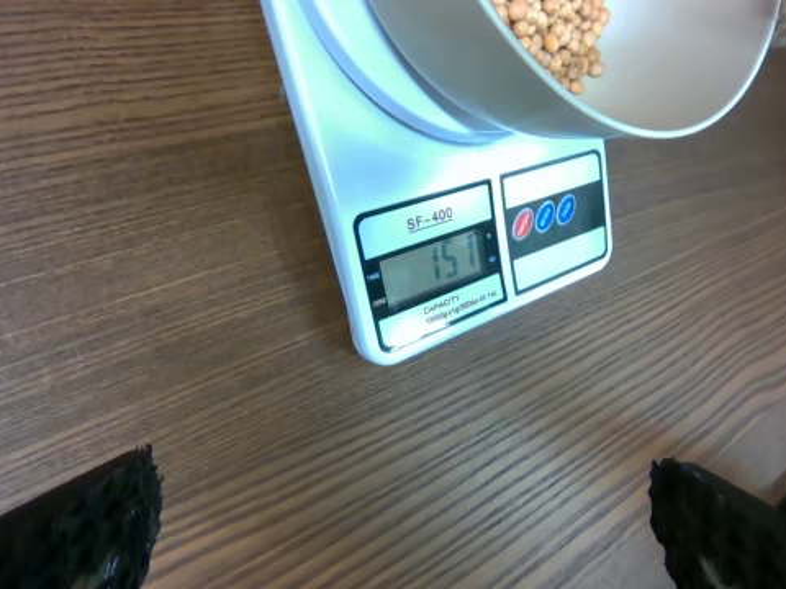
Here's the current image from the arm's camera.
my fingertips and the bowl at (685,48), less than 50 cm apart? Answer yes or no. yes
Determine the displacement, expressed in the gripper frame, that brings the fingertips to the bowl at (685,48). right by 10.2 cm, up by 6.9 cm, forward by 15.2 cm
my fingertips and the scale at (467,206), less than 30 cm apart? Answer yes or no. yes
